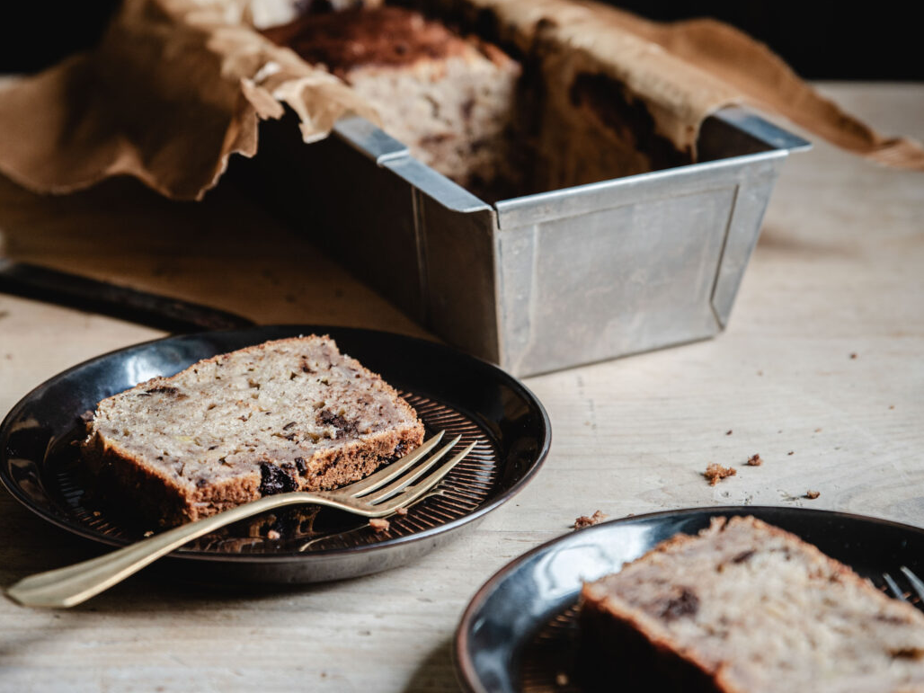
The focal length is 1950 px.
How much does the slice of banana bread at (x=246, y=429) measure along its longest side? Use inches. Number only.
3.9
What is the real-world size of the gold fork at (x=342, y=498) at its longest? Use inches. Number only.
5.3
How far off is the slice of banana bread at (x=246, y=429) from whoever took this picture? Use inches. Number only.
23.6
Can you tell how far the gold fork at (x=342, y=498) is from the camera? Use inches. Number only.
22.4
